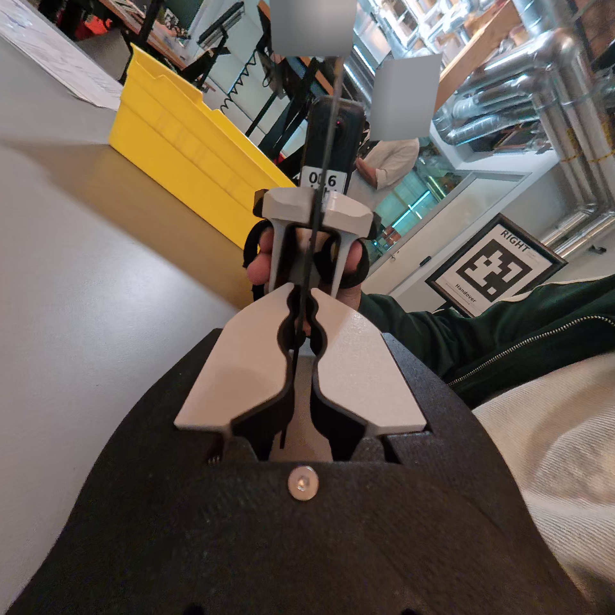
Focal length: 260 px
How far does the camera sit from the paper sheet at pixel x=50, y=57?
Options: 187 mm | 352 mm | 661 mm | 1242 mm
352 mm
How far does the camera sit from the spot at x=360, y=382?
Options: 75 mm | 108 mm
75 mm
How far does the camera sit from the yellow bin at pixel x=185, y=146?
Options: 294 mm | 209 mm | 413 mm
294 mm
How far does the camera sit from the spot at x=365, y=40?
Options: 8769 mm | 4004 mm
4004 mm
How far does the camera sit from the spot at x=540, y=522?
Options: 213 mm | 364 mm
213 mm
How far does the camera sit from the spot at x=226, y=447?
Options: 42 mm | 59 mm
59 mm
